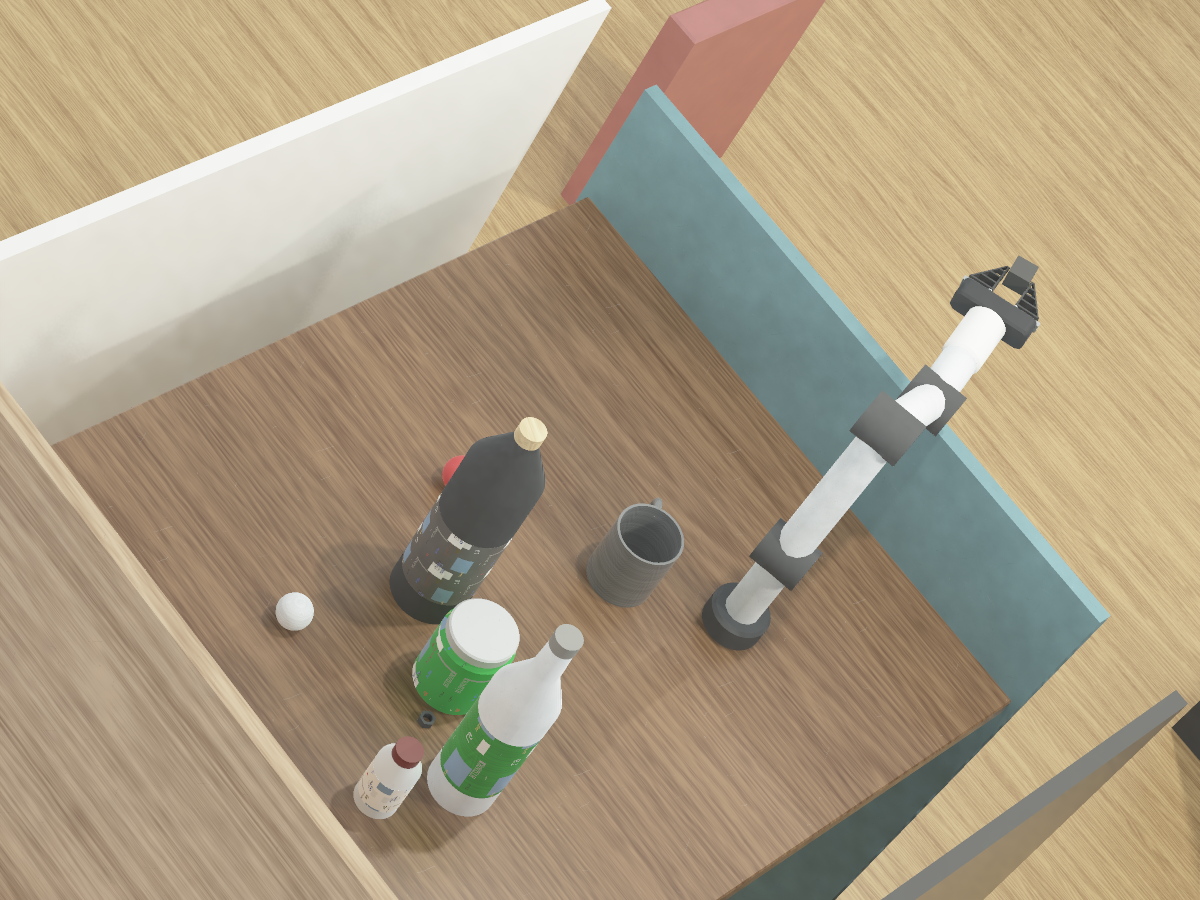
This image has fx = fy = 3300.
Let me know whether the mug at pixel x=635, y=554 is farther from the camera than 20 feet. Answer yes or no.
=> no
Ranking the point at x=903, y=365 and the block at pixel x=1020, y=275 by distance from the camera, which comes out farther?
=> the point at x=903, y=365
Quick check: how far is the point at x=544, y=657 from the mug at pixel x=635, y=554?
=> roughly 1.2 feet
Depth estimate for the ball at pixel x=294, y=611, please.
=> roughly 11.2 feet
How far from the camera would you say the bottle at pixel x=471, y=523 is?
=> roughly 11.1 feet
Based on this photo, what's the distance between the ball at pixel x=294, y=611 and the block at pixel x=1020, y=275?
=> roughly 3.0 feet
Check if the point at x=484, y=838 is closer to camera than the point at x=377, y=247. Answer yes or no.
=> yes
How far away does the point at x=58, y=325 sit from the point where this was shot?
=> roughly 11.6 feet
